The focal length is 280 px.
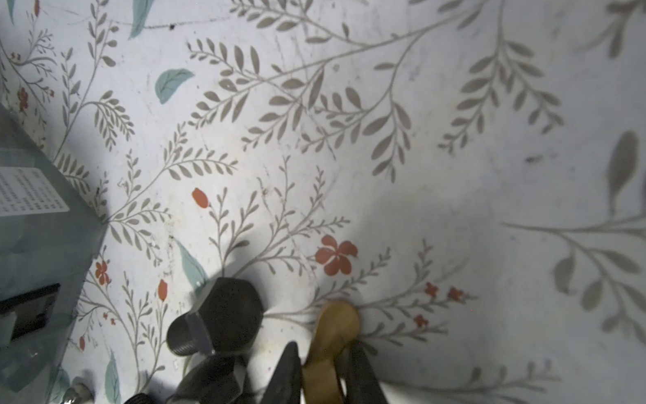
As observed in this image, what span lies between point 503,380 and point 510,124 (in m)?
0.067

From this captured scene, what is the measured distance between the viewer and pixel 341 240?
3.74 inches

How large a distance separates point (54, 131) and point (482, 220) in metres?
0.220

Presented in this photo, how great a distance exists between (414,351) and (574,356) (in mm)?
41

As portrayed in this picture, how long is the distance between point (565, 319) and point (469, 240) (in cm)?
2.9

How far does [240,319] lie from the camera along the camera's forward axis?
0.100 m

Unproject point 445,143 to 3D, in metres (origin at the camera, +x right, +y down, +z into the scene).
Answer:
(0.036, -0.016, 0.079)

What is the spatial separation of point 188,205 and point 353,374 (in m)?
0.093

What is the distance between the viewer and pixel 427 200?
0.271 ft

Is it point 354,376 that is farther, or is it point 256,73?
point 256,73

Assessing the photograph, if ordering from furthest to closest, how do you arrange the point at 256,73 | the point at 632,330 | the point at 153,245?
the point at 153,245 > the point at 256,73 > the point at 632,330

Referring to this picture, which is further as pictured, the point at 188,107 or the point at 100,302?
the point at 100,302

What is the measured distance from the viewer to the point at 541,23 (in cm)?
6.8

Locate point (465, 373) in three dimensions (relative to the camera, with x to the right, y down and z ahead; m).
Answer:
(0.043, 0.048, 0.083)

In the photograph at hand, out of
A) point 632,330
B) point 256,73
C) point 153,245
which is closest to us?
point 632,330

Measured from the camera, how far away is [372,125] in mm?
87

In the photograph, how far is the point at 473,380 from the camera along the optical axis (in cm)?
8.2

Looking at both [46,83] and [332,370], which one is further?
[46,83]

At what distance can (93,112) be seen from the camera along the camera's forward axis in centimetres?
14.4

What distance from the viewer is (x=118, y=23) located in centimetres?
13.0

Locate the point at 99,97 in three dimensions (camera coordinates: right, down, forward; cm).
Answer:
(-11.3, -4.9, 14.1)

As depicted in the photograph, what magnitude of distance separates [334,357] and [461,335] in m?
0.040

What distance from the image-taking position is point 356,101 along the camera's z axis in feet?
0.290
